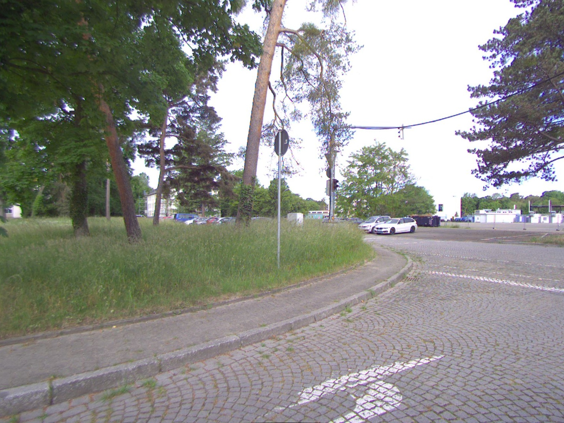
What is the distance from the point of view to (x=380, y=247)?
624 inches

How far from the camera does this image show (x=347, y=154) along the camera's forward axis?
4464 cm

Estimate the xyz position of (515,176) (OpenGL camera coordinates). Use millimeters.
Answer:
(18402, 2680, -27130)

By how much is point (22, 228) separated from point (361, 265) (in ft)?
50.6

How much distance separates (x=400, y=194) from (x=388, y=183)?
14.3 ft

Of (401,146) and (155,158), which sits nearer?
(155,158)

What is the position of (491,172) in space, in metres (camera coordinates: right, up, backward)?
(17.03, 3.02, -28.01)

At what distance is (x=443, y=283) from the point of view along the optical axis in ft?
25.9

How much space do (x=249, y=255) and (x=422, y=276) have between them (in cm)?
465

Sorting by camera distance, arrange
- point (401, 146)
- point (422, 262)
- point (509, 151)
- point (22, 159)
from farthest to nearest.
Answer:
point (401, 146) > point (509, 151) > point (22, 159) > point (422, 262)

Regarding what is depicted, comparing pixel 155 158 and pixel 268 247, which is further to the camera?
pixel 155 158

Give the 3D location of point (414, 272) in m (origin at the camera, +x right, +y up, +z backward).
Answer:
(3.75, -1.65, -9.76)

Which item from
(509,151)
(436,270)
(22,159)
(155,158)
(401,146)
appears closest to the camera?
(436,270)

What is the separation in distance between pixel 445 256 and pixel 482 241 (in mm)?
7569

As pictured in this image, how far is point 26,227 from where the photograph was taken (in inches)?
623

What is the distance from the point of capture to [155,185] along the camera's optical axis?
91.3 feet

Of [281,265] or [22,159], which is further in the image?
[22,159]

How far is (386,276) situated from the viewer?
8.49 metres

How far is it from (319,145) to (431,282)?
9306mm

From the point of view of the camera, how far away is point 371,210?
131 feet

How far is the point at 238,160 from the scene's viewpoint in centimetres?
1600

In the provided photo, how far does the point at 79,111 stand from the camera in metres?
6.00

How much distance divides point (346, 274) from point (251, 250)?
2429 millimetres
